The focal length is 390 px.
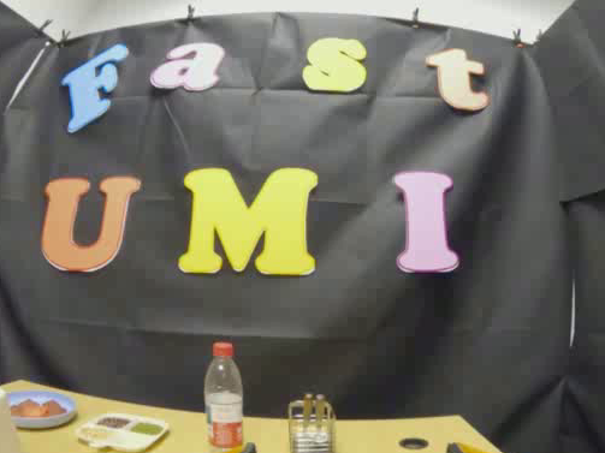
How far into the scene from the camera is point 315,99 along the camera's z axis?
1.090 metres

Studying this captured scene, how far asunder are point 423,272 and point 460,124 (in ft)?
1.712

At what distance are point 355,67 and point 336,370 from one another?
1.007m

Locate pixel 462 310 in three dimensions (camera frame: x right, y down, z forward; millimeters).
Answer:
(416, 249, 931)

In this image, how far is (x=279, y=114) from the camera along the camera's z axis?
3.548 feet

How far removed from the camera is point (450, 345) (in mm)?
915

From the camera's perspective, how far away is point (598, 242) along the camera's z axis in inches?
31.43

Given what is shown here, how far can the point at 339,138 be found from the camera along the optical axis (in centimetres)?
106.4

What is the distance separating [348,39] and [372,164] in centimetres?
53.1

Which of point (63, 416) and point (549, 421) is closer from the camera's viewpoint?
point (63, 416)

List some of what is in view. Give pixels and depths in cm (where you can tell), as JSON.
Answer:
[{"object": "bottle", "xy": [223, 397], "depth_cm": 54.1}, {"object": "blue plate", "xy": [41, 409]}, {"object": "white divided dish", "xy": [123, 431], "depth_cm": 57.9}, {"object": "small wire rack", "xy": [312, 430]}]

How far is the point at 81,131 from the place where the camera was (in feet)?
3.494

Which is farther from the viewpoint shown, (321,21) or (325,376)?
(321,21)

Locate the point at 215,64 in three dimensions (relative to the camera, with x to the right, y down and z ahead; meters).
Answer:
(-0.294, -0.597, 1.116)

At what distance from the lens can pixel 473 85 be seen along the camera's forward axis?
1085 mm

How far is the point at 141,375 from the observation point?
0.897 meters

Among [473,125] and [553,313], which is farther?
[473,125]

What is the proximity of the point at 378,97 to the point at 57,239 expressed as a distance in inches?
41.51
